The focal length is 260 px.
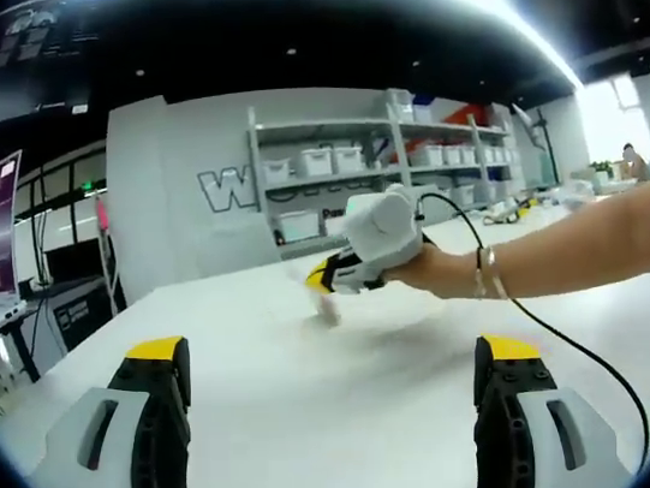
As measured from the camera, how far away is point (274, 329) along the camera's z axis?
40.9cm

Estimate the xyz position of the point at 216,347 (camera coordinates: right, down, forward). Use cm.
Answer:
(-17.1, 16.7, 35.7)

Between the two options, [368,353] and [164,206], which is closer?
[368,353]

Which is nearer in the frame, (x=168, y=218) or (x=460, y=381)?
(x=460, y=381)

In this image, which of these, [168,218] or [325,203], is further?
[325,203]

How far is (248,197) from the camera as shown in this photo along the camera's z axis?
2.65 metres

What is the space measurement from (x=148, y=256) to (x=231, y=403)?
2.54 meters

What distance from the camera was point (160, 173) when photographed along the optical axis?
2166 millimetres

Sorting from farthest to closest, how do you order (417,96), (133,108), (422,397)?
(417,96) > (133,108) > (422,397)

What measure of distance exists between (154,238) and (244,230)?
1.49m

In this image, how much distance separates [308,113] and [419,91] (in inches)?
76.19

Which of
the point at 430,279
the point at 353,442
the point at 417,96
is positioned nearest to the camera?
the point at 353,442

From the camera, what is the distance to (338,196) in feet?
9.71

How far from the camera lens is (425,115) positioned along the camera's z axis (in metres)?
2.79

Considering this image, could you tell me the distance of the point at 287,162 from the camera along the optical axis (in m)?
2.29

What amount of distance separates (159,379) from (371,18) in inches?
108.08

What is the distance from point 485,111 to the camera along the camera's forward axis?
12.185ft

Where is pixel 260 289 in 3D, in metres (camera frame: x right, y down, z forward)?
(-0.188, 0.132, 0.718)

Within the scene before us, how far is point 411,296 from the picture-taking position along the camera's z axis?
0.44 metres

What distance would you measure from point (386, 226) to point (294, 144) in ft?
9.06

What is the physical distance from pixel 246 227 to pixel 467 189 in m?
2.90

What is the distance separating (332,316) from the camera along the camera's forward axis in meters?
0.41

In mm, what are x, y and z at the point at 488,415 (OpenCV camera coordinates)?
(50, 55, 54)
